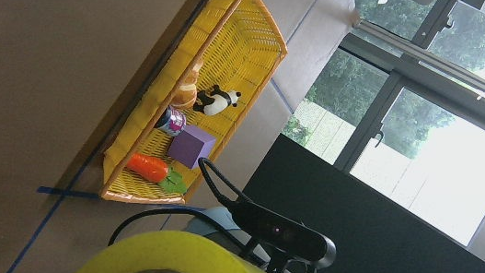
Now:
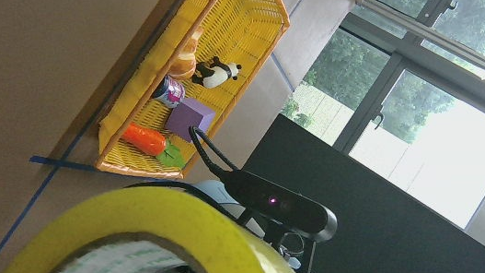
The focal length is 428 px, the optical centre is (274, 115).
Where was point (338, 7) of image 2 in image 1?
[335, 31]
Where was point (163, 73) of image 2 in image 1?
[165, 104]
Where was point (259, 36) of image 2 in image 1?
[257, 63]
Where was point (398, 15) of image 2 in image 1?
[393, 37]
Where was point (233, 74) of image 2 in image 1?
[233, 101]
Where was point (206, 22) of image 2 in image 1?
[207, 53]
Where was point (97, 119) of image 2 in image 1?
[101, 149]
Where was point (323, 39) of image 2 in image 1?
[321, 61]
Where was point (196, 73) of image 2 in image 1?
[197, 101]
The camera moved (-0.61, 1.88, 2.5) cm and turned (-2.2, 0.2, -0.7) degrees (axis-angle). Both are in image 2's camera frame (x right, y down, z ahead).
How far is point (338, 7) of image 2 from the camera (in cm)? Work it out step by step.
Same point in image 1: (335, 31)
Lens distortion: small
Corrected for the turn = (335, 31) rotated by (2.2, -0.2, 0.7) degrees = (335, 15)
Shift in y = 15 - 7 = 8 px, too small to triangulate
Estimated depth: about 137.7 cm
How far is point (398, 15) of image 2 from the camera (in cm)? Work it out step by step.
Same point in image 1: (393, 37)
Lens distortion: small
Corrected for the turn = (393, 37) rotated by (2.2, -0.2, 0.7) degrees = (393, 21)
Shift in y = 21 - 15 = 6 px, too small to triangulate
Estimated depth: about 142.9 cm
